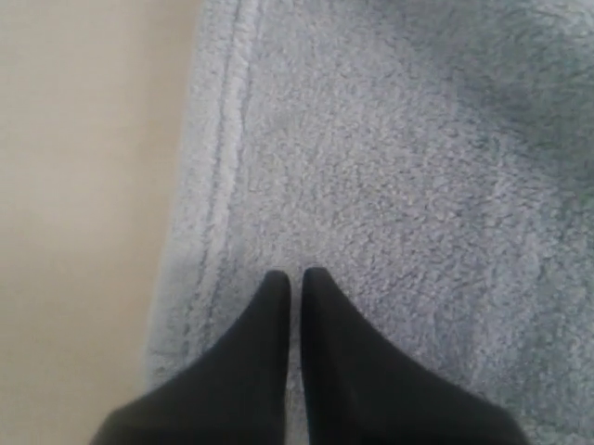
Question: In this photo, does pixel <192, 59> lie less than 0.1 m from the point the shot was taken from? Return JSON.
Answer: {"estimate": false}

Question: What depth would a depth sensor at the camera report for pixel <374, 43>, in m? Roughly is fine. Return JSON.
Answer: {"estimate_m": 0.14}

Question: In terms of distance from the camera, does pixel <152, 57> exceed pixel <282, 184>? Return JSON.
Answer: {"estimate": true}

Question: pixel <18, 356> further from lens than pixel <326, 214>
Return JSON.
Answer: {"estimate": true}

